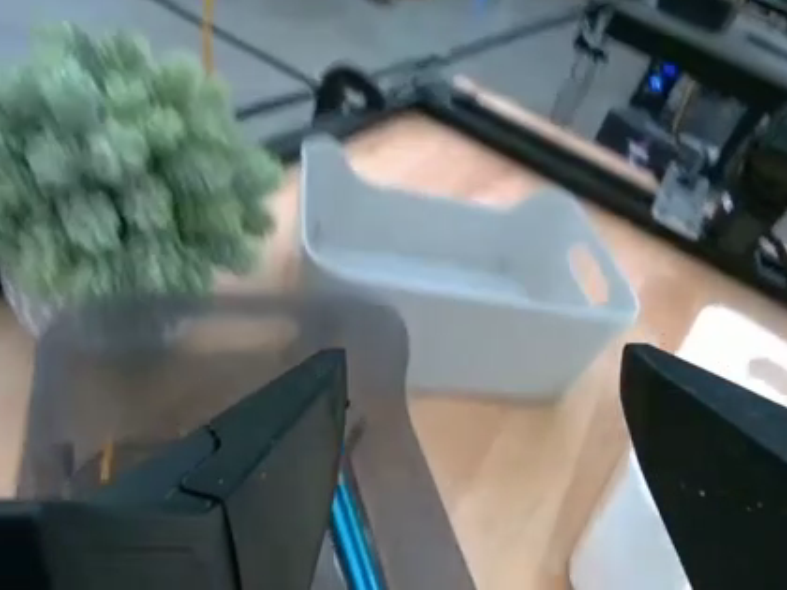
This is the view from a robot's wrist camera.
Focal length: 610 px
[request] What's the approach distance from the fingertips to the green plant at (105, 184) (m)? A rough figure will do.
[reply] 0.13
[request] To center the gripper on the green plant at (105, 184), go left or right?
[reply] left
